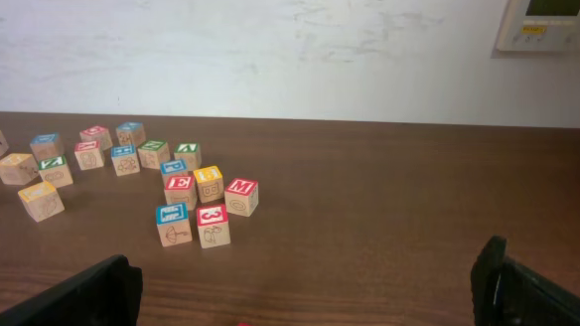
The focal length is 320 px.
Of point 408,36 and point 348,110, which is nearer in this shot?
point 408,36

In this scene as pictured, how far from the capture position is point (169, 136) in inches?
21.88

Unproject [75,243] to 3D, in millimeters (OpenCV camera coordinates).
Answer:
(-224, 84, 337)

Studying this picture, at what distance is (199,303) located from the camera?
0.278m

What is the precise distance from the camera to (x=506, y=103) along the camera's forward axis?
23.44 inches

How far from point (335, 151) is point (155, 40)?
369mm

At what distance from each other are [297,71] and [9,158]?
1.463 feet

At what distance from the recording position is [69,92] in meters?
0.616

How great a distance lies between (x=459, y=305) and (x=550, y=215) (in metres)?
0.208

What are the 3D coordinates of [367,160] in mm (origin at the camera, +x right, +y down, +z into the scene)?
(119, -4, 493)

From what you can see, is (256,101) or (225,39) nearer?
(225,39)

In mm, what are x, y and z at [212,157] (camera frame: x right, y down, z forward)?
(-120, -9, 496)

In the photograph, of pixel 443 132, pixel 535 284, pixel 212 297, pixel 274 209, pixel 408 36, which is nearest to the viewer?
pixel 535 284

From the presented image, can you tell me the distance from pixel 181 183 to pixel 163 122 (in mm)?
273

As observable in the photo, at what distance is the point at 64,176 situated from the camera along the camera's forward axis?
0.420 meters

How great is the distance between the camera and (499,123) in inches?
24.31

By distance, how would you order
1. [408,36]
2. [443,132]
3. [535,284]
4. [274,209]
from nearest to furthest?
1. [535,284]
2. [274,209]
3. [408,36]
4. [443,132]

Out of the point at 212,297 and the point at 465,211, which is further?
the point at 465,211

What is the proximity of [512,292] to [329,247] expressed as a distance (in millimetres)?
267

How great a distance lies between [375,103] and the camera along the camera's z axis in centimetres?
60.7

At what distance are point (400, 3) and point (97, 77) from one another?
55.6 centimetres

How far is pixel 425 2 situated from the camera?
0.516m

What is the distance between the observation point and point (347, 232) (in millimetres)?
357
